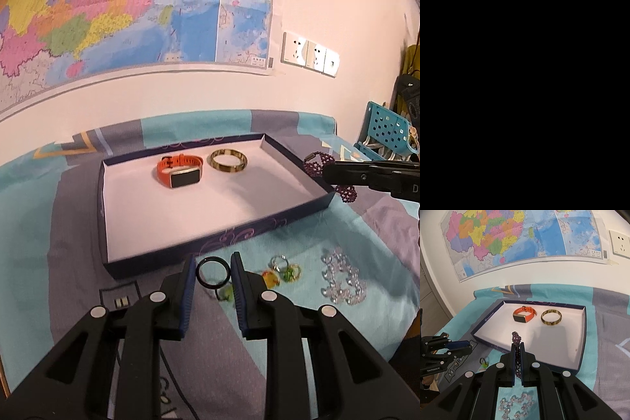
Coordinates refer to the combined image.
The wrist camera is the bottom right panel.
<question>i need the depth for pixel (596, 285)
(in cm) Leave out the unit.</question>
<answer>28.5</answer>
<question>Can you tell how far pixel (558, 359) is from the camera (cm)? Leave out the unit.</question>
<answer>18.1</answer>
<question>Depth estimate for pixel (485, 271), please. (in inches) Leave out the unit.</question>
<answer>19.2</answer>
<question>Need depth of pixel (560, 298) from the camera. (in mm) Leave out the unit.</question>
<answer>370</answer>
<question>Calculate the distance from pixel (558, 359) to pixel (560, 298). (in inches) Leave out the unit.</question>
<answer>10.1</answer>
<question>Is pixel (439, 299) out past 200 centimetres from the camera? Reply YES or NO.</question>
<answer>NO.</answer>
